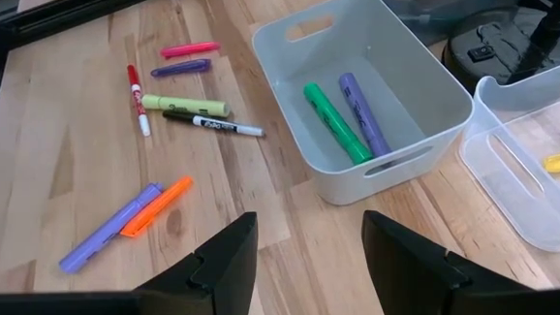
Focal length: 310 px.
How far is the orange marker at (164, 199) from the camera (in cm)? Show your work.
Actual size ≈ 8.7 cm
Edge pixels: (125, 236), (189, 177)
Size in the image = √((189 − 125)² + (236 − 177)²) = 87 px
Depth = focal length × actual size ÷ size in the image = 310 × 8.7 ÷ 87 = 31.0 cm
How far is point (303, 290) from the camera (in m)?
0.27
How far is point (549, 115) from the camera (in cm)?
30.8
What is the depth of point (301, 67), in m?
0.38
